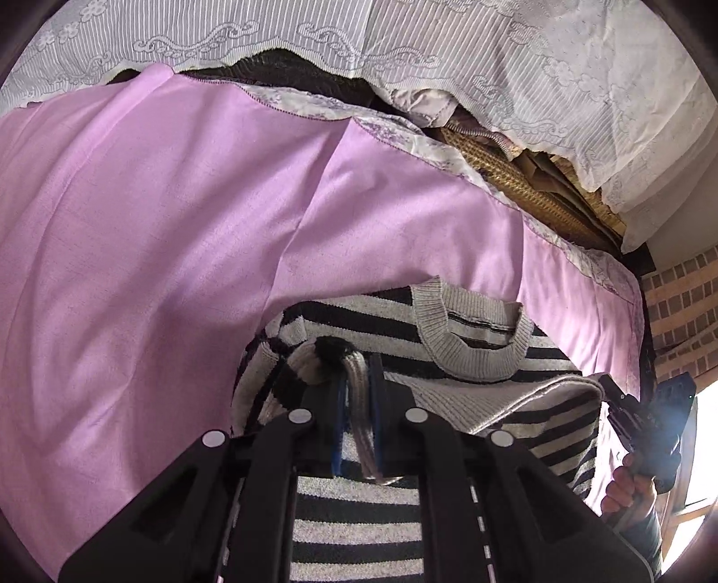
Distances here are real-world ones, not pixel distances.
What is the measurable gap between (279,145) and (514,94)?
0.304m

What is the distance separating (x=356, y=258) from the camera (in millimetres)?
222

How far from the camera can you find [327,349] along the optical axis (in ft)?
0.416

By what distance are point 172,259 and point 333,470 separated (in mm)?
166

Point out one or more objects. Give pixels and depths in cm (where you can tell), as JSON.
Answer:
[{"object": "brown woven mat", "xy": [530, 188], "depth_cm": 38.8}, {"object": "purple sheet", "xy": [156, 247], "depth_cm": 15.4}, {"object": "black-and-grey striped sweater", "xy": [359, 515]}, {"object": "brick wall", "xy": [677, 305]}, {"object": "bright window", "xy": [707, 448]}]

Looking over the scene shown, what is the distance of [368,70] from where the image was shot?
0.262m

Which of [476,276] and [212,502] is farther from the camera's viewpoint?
[476,276]

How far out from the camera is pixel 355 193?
0.761 ft

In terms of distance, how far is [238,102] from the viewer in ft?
0.693

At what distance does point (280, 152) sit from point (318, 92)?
18.7 centimetres

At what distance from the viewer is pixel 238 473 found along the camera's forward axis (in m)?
0.061

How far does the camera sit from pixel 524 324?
26.2 centimetres

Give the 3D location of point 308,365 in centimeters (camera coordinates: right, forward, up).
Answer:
(-2.4, 13.2, -3.4)

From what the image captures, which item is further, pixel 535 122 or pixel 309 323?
pixel 535 122

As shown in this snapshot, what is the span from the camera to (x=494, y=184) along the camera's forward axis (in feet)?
1.254

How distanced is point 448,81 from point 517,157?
0.752ft

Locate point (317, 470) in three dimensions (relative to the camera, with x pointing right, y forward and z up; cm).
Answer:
(-1.0, 6.4, -4.8)
